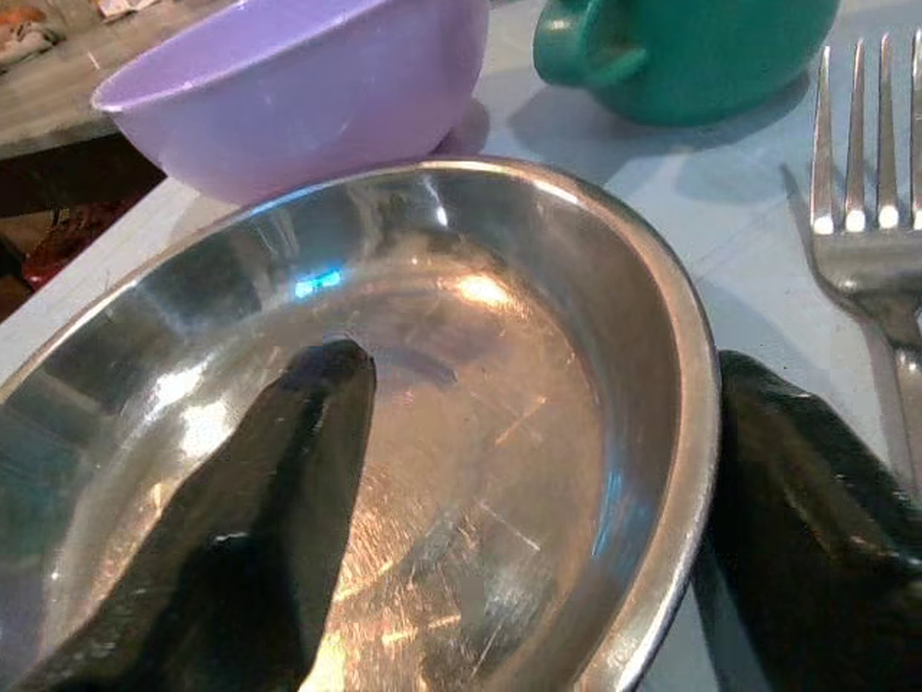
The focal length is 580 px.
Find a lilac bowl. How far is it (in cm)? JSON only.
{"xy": [274, 97], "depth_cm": 15.6}
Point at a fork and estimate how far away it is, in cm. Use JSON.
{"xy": [866, 263], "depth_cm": 11.9}
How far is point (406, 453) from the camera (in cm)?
13.2
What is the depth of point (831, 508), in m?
0.061
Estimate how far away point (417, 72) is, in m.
0.171
